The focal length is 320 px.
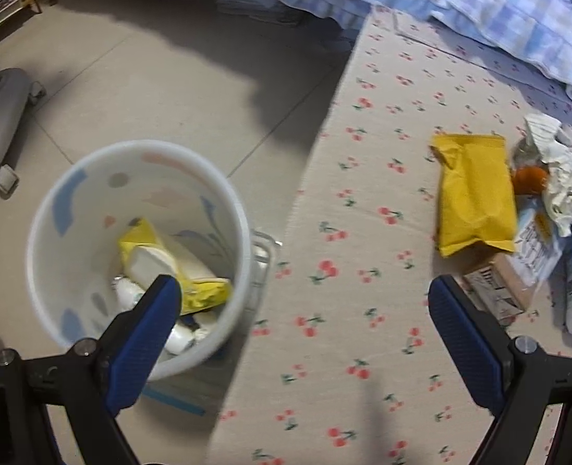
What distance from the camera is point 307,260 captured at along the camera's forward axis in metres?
0.211

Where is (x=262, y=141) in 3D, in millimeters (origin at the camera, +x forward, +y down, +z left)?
(626, -181, 49)

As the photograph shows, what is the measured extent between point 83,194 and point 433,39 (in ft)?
1.388

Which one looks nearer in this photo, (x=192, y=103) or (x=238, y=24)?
(x=192, y=103)

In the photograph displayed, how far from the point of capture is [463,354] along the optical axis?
8.2 centimetres

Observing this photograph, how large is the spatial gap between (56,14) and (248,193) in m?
1.214

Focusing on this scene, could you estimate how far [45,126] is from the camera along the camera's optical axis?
0.613 m

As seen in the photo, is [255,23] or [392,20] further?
[255,23]

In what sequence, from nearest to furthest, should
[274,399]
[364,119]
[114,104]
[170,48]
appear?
[274,399] < [364,119] < [114,104] < [170,48]

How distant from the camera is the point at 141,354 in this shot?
83 millimetres

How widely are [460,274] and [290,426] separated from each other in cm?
15.9

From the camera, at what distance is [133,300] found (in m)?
0.332

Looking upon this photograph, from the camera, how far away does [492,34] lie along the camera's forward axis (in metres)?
0.275

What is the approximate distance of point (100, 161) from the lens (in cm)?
23.5

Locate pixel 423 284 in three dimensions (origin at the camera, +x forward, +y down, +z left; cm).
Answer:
(20.9, 3.8, -9.5)

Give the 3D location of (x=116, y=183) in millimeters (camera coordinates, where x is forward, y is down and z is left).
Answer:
(270, -41, 160)

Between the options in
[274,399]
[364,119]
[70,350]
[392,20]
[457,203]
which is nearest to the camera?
[70,350]

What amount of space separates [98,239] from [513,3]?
1.816 feet

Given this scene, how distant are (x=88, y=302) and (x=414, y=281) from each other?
0.973 feet

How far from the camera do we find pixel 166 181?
283 millimetres

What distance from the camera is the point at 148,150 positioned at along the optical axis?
0.803 ft

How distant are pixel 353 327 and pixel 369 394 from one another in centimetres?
4.6
